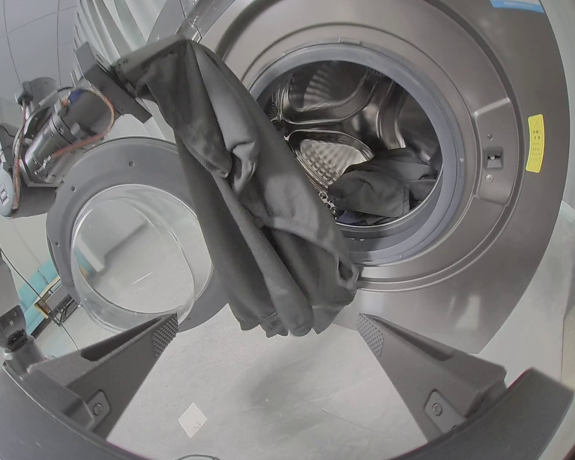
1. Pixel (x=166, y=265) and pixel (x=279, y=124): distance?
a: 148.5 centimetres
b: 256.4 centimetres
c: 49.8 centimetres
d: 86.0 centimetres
c: 49.8 centimetres
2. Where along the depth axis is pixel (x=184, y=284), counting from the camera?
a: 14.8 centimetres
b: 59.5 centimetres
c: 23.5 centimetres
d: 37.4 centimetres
d: 37.4 centimetres
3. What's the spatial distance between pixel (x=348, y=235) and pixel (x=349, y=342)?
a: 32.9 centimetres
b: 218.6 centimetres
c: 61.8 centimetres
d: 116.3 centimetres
a: 32.9 centimetres
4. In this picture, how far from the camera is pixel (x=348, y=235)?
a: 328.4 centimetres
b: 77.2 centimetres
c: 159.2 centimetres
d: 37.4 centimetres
d: 37.4 centimetres
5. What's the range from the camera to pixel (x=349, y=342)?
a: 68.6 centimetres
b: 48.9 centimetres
b: 48.9 centimetres
